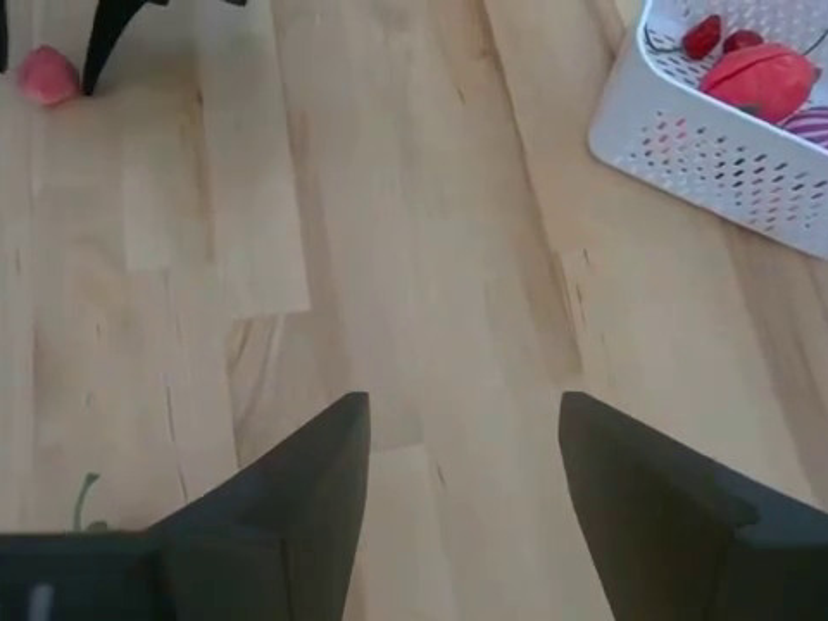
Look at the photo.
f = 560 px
Which side edge of the image, left or right, would the red fruit at (x=702, y=37) reach first if pushed sideways along the shortest route out? Answer: right
Which way should the red fruit at (x=702, y=37) slide to get farther from the centre of the photo, right or left? Answer: right
Which way should the wrist camera pan, left or right, to push the basket at (x=725, y=161) out of the image soonest? Answer: left
